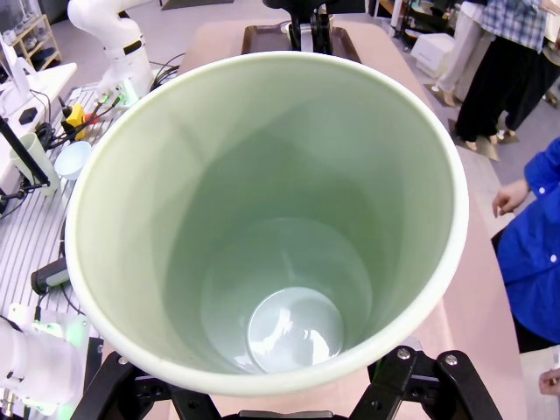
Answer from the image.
camera depth of the ribbed silver metal bench near 22,236 - 59.9 cm
distance camera to the spot at 236,408 - 31.1 cm
range the spot at 440,347 to the ribbed silver metal bench near 22,236 - 89.4 cm
camera range to the spot at 532,116 - 213.1 cm
the spot at 440,347 depth value - 34.5 cm
